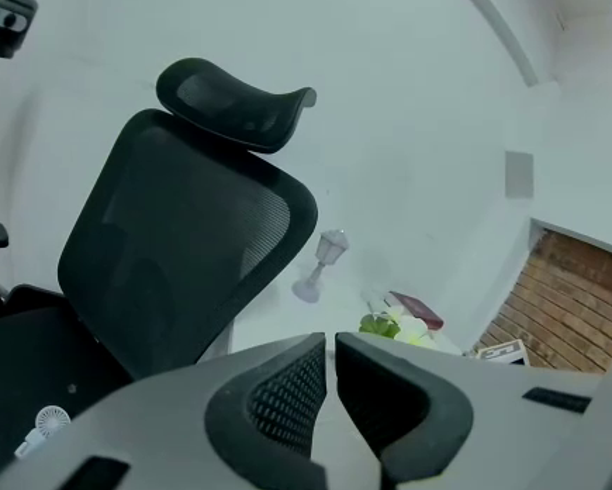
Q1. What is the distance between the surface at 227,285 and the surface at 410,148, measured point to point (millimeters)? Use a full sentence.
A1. The real-world distance between the surface at 227,285 and the surface at 410,148 is approximately 659 mm.

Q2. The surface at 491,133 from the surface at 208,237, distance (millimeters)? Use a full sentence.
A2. The segment joining the surface at 491,133 and the surface at 208,237 has a length of 1101 mm.

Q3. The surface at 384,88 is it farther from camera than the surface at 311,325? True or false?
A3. True

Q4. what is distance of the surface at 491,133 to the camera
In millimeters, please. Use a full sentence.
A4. From the look of it, the surface at 491,133 is 641 mm from the camera.

